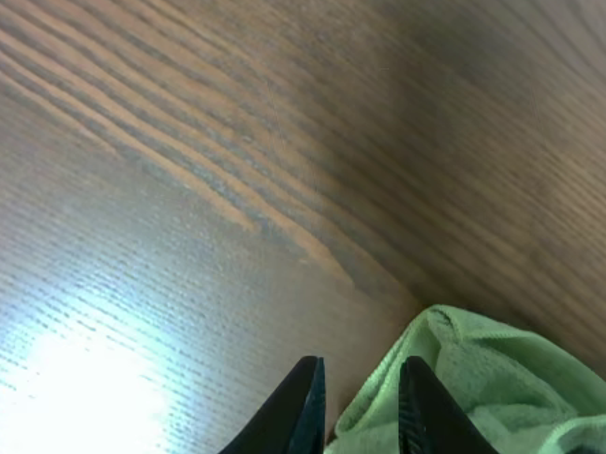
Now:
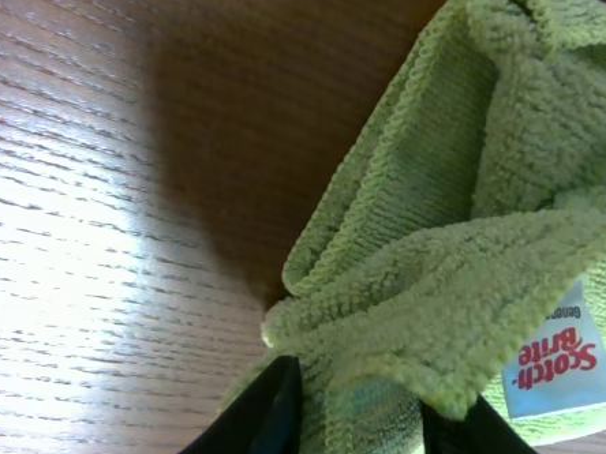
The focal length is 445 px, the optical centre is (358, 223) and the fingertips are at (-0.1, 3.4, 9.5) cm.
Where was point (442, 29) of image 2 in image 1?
[415, 325]
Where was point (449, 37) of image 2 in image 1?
[421, 327]
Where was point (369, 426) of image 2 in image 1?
out of view
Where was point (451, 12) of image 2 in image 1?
[420, 320]
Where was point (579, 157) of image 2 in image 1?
[481, 388]
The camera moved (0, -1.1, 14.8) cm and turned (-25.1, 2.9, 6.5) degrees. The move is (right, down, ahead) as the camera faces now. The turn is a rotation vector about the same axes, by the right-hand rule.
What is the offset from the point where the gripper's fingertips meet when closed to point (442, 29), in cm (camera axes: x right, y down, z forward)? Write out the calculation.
Same point in image 1: (415, 325)
Lens distortion: small
With the camera's turn undone = (415, 325) rotated by (25.1, -2.9, -6.5) degrees = (392, 121)
Shift in y = 121 − 29 = 92 px
Pixels from centre = 121 − 223 = -102 px
Depth = (focal length × move down − pixels from centre × move ahead) ÷ shift = (445 × (-1.1) − (-102) × 14.8) ÷ 92 = (-489.5 − (-1509.6)) ÷ 92 = 1020.1 ÷ 92 = 11.1 cm
Right of the camera = (x − centre x) × depth ÷ focal length = (442 − 358) × 11.1 ÷ 445 = 2.1 cm
Down from the camera = (y − centre y) × depth ÷ focal length = (29 − 223) × 11.1 ÷ 445 = -4.8 cm
From the fingertips = (right, down, depth) − fingertips = (2.1, -4.8, 11.1) − (-0.1, 3.4, 9.5) = (2.2, -8.2, 1.6) cm
Between the fingers? no
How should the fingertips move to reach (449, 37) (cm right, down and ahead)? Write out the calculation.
Same point in image 1: (421, 327)
Lens distortion: small
With the camera's turn undone = (421, 327) rotated by (25.1, -2.9, -6.5) degrees = (398, 123)
Shift in y = 123 − 37 = 86 px
Pixels from centre = 123 − 223 = -100 px
Depth = (focal length × move down − pixels from centre × move ahead) ÷ shift = (445 × (-1.1) − (-100) × 14.8) ÷ 86 = (-489.5 − (-1480)) ÷ 86 = 990.5 ÷ 86 = 11.5 cm
Right of the camera = (x − centre x) × depth ÷ focal length = (449 − 358) × 11.5 ÷ 445 = 2.4 cm
Down from the camera = (y − centre y) × depth ÷ focal length = (37 − 223) × 11.5 ÷ 445 = -4.8 cm
From the fingertips = (right, down, depth) − fingertips = (2.4, -4.8, 11.5) − (-0.1, 3.4, 9.5) = (2.5, -8.2, 2.0) cm
Between the fingers? no
